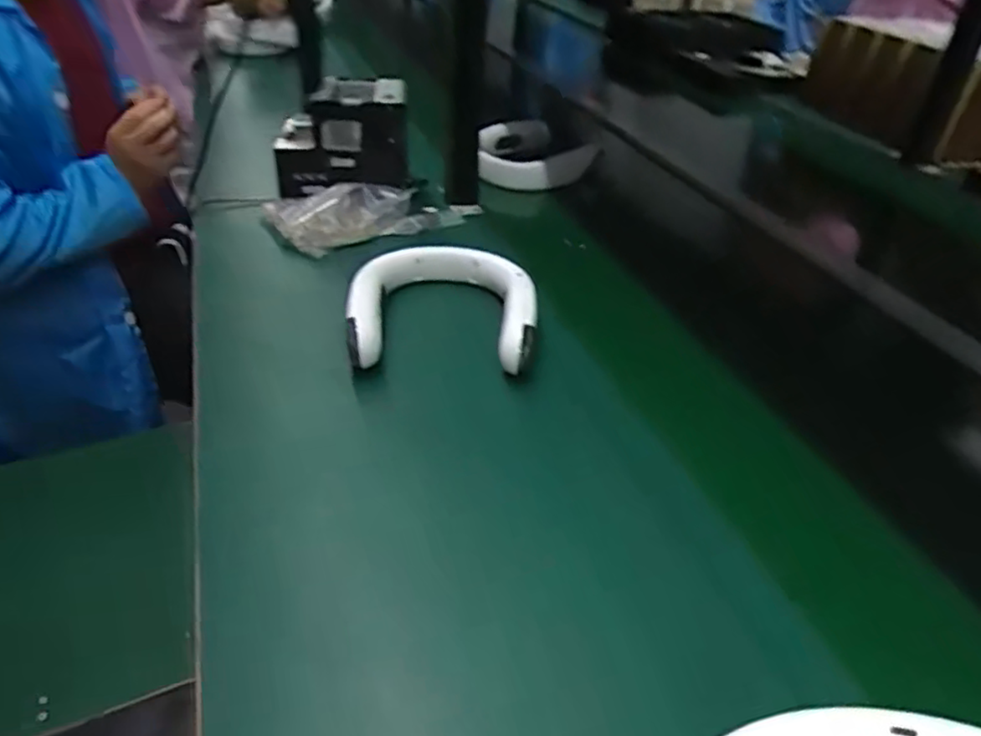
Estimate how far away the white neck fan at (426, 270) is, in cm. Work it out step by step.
Edge pixels: (345, 306), (537, 314)
Physical size ≈ 19.9 cm
Apparent size = √((537 - 345)² + (314 - 306)²) = 192 px
Focal length ≈ 670 px
Depth = focal length · physical size / apparent size = 670 · 19.9 / 192 = 69.4 cm
